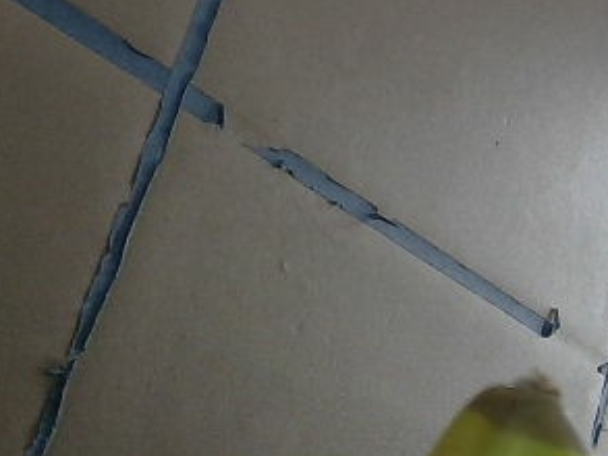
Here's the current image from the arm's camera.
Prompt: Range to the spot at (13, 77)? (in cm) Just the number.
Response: 32.1

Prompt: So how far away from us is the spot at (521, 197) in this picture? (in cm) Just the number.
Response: 53.8

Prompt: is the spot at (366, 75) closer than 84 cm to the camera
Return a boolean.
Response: true

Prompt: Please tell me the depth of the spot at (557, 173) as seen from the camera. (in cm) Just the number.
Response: 56.4

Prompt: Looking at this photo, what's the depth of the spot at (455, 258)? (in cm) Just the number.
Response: 49.7

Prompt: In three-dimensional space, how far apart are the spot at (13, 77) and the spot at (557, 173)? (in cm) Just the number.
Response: 34.5

